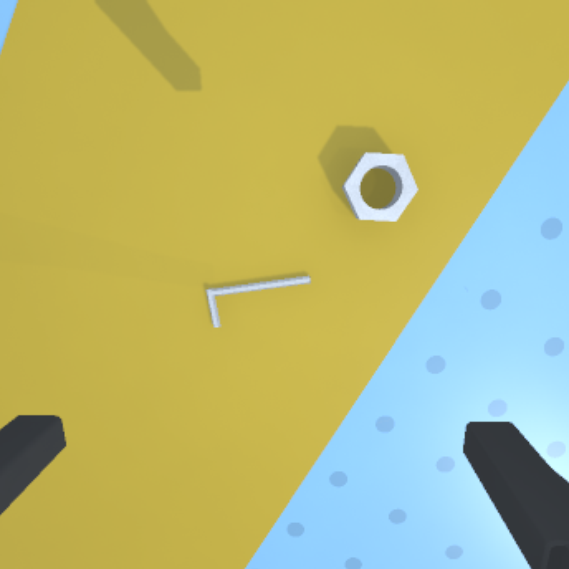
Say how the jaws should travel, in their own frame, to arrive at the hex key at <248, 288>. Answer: left: 1.7cm, up: 0.8cm and forward: 10.5cm
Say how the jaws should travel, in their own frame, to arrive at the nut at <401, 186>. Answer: right: 4.7cm, up: 5.3cm and forward: 9.9cm
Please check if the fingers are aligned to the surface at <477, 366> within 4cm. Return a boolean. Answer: false
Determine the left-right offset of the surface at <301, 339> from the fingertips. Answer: right: 0.7cm
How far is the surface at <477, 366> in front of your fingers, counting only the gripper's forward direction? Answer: 10.8cm
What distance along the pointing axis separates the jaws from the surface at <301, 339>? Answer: 10.8cm
